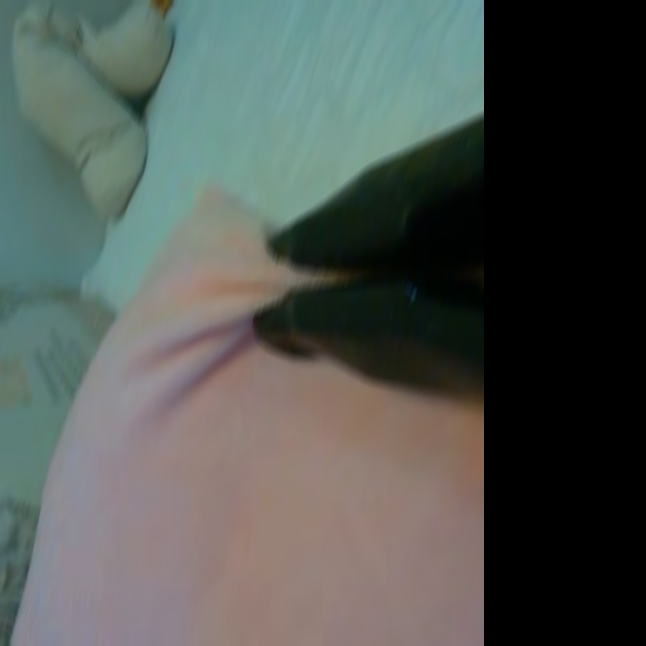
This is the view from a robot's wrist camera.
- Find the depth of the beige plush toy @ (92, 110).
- Approximately 824 mm
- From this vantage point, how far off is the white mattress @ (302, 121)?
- Approximately 470 mm
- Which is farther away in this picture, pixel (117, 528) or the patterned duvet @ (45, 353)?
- The patterned duvet @ (45, 353)
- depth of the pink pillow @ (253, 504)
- Approximately 101 mm
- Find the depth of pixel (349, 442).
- Approximately 86 mm
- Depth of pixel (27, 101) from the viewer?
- Approximately 825 mm
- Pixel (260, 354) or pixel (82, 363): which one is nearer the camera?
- Pixel (260, 354)
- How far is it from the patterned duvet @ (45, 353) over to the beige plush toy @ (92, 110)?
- Approximately 500 mm
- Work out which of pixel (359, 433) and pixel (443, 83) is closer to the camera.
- Pixel (359, 433)
